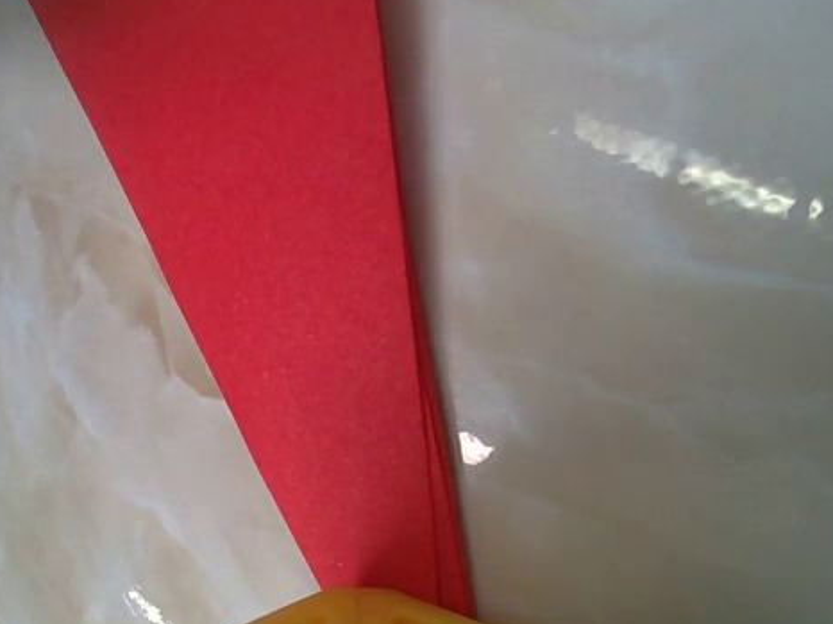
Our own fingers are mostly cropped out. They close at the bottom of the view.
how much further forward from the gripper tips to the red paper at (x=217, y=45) 2.7 centimeters
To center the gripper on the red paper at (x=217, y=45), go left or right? left
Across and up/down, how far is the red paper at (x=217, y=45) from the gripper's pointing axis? 1.9 centimeters left, then 6.9 centimeters up
